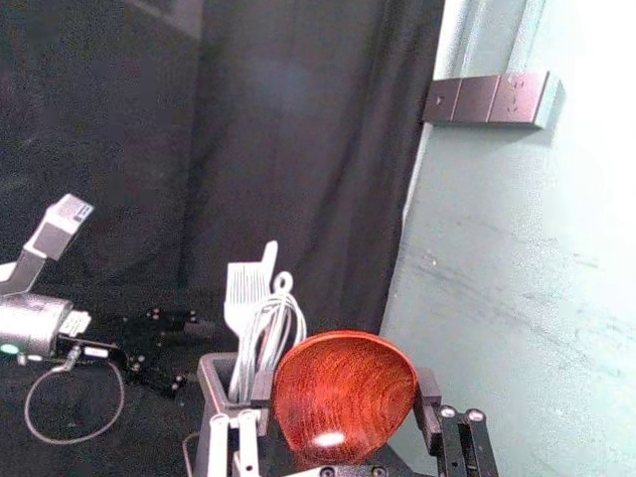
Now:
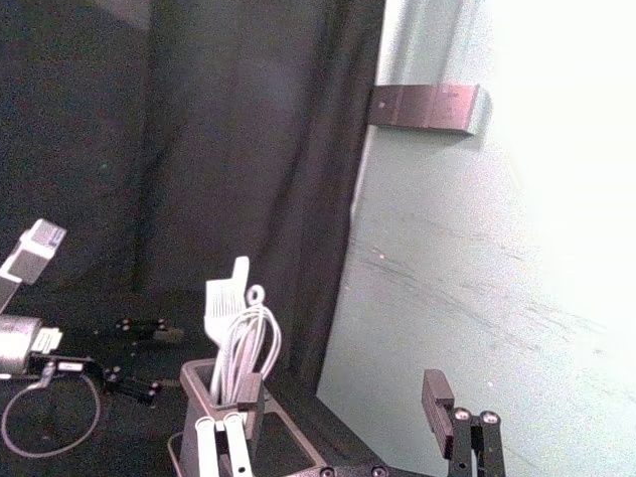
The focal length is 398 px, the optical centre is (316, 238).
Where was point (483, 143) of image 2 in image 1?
[553, 137]
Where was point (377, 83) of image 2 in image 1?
[435, 78]
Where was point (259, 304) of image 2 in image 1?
[285, 292]
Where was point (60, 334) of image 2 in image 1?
[89, 318]
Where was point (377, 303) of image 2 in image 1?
[428, 313]
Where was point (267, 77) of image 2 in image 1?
[317, 74]
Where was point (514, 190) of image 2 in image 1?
[591, 189]
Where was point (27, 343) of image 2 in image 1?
[54, 324]
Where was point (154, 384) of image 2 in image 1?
[178, 378]
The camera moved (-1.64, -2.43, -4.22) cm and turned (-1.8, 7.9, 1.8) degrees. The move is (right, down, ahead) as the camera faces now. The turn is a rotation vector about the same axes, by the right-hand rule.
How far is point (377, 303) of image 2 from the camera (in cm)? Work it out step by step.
Match in image 1: (428, 313)
Lens distortion: small
Without the rotation = (428, 313) rotated by (1.8, -7.9, -1.8) degrees = (372, 296)
Shift in y = 296 - 303 = -7 px, too small to triangulate
Estimated depth ≈ 97.5 cm
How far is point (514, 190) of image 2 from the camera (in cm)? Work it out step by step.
Match in image 1: (591, 189)
Lens distortion: small
Without the rotation = (591, 189) rotated by (1.8, -7.9, -1.8) degrees = (516, 173)
Shift in y = 173 - 190 = -17 px
Pixels from centre = 173 - 238 = -65 px
Depth = (focal length × move down - pixels from centre × move ahead) / shift = (398 × (-2.43) - (-65) × (-4.22)) / (-17) = (-967.14 - 274.3) / (-17) = -1241.44 / (-17) = 73.0 cm
